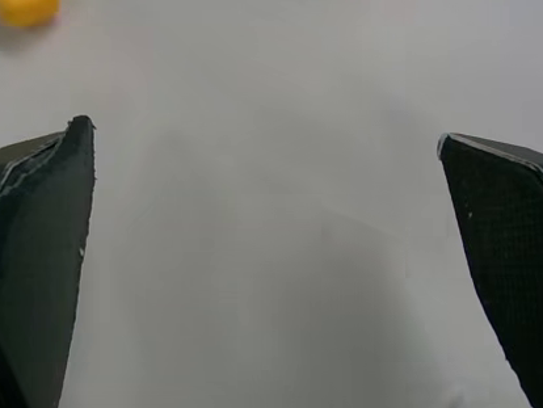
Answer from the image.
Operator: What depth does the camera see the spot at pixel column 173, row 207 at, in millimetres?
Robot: 113 mm
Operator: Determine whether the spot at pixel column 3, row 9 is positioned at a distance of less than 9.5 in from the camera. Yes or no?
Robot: yes
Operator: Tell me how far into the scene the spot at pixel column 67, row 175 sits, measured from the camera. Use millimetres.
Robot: 79 mm
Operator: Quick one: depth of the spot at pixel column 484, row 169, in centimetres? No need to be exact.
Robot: 9 cm
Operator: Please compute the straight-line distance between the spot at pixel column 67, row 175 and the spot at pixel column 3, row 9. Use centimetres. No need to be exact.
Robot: 7 cm
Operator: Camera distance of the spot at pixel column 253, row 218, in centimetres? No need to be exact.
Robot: 11 cm
